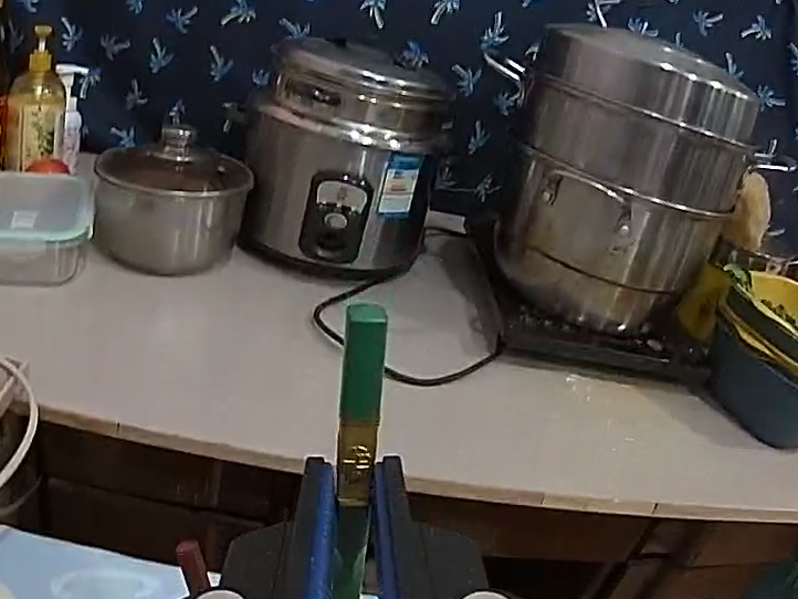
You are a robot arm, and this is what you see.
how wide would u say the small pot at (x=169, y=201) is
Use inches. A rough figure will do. 7 inches.
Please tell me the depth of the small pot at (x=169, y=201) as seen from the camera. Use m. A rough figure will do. 0.70 metres.
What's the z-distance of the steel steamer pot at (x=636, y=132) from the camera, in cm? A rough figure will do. 63 centimetres.
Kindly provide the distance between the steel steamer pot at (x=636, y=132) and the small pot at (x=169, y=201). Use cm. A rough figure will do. 49 centimetres.
